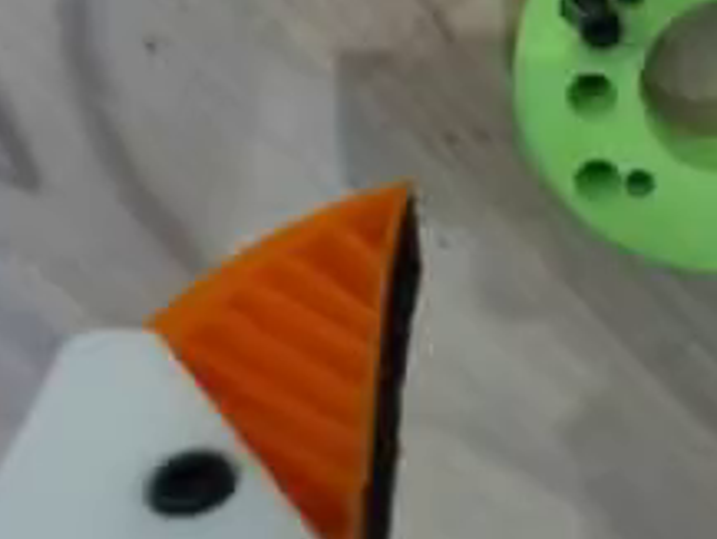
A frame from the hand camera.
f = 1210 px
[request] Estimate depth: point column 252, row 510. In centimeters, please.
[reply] 15.1 centimeters
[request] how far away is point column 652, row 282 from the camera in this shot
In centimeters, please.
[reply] 27.9 centimeters
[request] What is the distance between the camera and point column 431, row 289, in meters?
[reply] 0.290 meters
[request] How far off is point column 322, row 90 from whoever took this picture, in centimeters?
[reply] 27.0 centimeters
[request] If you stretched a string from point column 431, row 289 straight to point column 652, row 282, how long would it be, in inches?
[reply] 2.1 inches
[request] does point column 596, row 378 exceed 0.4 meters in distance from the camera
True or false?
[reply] False
